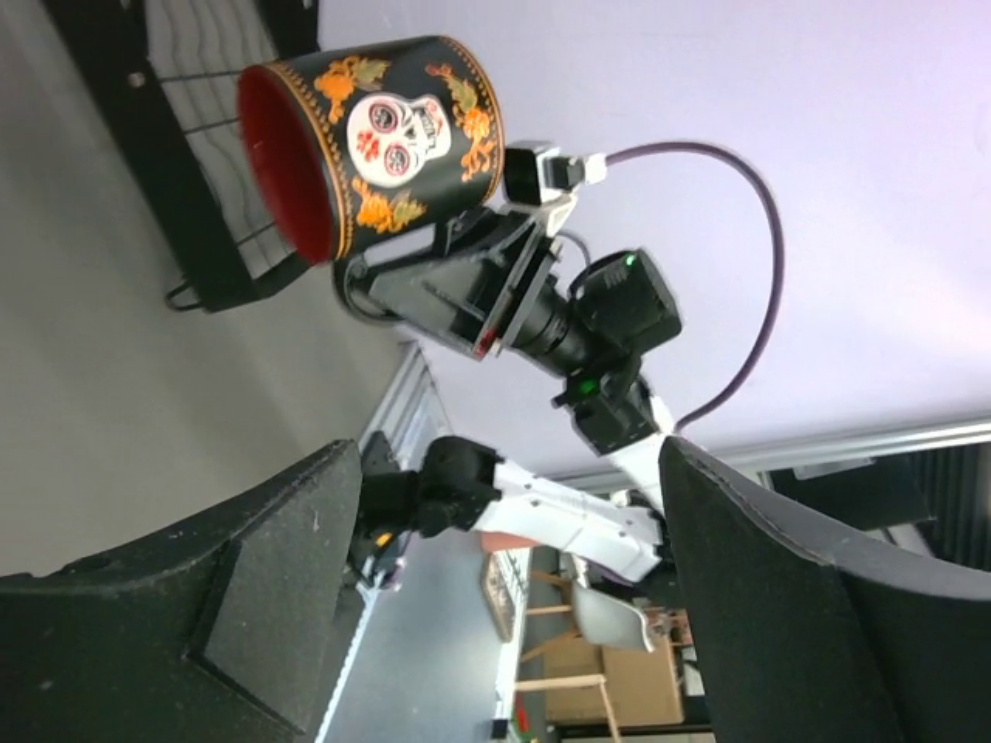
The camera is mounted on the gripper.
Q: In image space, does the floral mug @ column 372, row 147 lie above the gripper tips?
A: Yes.
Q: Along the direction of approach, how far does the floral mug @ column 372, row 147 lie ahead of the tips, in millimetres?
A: The floral mug @ column 372, row 147 is 183 mm ahead.
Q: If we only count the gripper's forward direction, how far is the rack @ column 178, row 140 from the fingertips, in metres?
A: 0.279 m or so.
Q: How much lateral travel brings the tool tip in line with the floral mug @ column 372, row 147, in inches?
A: 2.6 in left or so.
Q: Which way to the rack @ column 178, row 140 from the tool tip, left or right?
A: It's left for the rack @ column 178, row 140.
